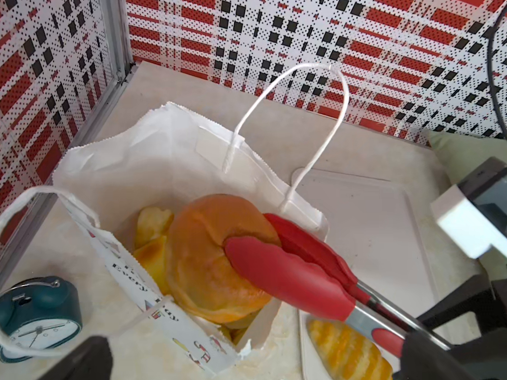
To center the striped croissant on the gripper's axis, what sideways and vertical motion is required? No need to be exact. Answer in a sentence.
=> 15 cm to the right and 32 cm down should do it.
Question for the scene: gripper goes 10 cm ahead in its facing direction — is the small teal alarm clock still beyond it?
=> yes
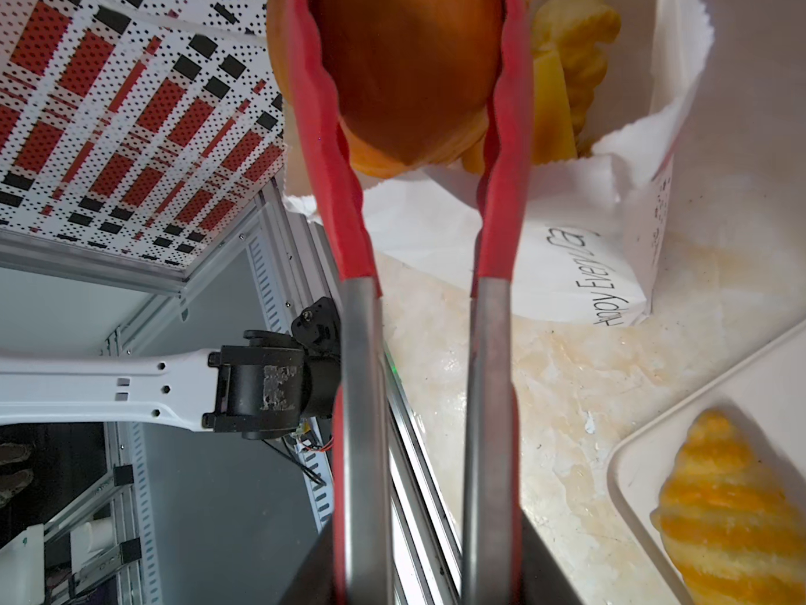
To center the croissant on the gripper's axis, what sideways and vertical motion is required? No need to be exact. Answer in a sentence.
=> 18 cm to the right and 13 cm down should do it.
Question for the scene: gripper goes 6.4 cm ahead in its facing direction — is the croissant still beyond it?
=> yes
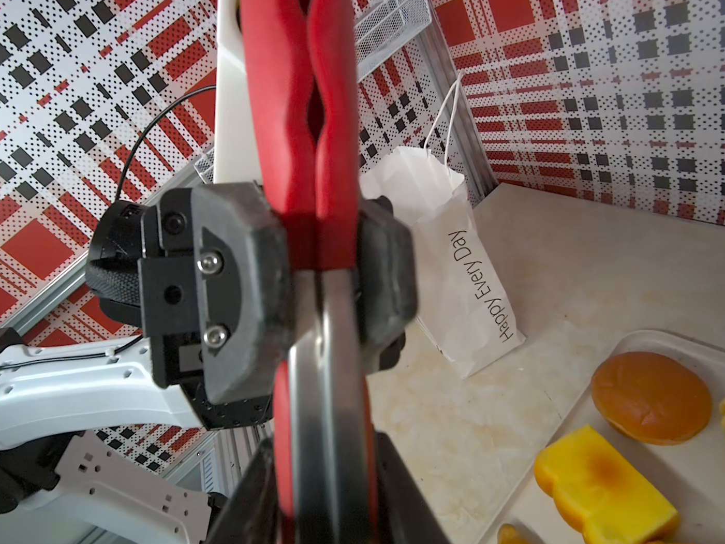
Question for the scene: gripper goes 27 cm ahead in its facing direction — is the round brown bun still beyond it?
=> no
